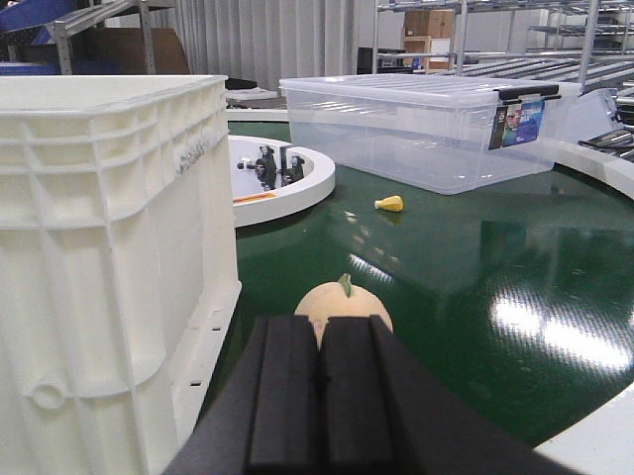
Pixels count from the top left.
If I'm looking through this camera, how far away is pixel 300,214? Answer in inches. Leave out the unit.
30.2

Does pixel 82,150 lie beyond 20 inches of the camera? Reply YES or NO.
NO

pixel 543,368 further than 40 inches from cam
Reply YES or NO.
NO

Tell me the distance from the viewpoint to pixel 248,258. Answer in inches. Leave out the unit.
24.0

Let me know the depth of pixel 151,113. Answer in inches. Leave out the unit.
9.6

